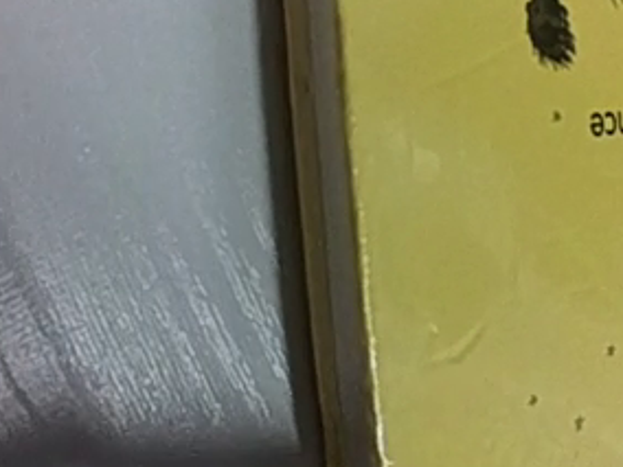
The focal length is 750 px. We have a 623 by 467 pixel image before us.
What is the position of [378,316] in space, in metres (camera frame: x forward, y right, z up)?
(0.095, 0.008, -0.011)

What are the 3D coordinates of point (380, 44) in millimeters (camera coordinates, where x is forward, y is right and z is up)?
(94, 9, 24)

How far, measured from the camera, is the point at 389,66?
0.313ft

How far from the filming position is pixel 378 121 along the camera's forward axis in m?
0.10

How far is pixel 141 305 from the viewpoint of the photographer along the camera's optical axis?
0.293ft

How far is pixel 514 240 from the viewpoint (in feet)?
0.35

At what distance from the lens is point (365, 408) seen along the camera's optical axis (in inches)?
3.79

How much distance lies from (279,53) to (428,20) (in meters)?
0.02

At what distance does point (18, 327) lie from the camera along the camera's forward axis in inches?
3.19

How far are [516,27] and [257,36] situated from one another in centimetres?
4.0

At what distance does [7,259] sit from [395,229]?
0.05m

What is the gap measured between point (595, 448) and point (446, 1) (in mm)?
80

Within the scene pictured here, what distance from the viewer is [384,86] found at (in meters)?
0.10

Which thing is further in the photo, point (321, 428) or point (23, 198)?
point (321, 428)

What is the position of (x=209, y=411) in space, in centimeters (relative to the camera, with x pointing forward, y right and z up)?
(9.5, -1.3, -2.3)

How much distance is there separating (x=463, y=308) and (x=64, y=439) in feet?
0.18

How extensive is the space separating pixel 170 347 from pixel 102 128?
0.092 feet

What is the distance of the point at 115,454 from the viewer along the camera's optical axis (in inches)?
3.46

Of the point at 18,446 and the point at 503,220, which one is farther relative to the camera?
the point at 503,220

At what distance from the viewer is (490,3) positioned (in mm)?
104

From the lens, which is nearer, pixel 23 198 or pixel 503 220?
pixel 23 198
